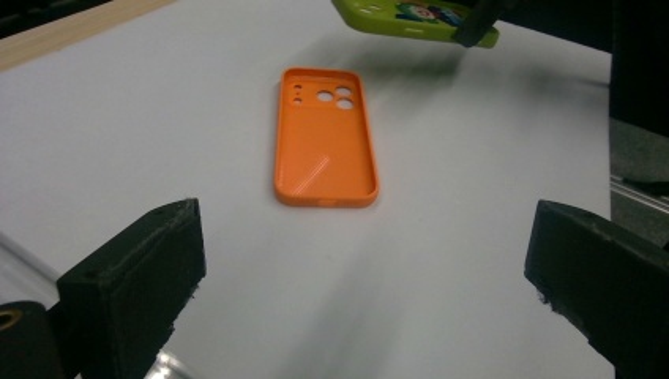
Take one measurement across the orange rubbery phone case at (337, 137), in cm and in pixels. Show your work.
Physical span ≈ 7.6 cm
Edges: (278, 137), (370, 137)
Apparent span = 370 − 278 = 92 px
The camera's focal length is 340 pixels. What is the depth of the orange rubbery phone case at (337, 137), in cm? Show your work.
Distance = focal length × physical span ÷ apparent span = 340 × 7.6 ÷ 92 = 28.1 cm
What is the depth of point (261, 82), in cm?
32.6
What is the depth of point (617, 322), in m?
0.068
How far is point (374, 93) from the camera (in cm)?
33.5
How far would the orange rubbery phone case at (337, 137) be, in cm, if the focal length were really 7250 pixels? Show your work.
Distance = focal length × physical span ÷ apparent span = 7250 × 7.6 ÷ 92 = 598.9 cm
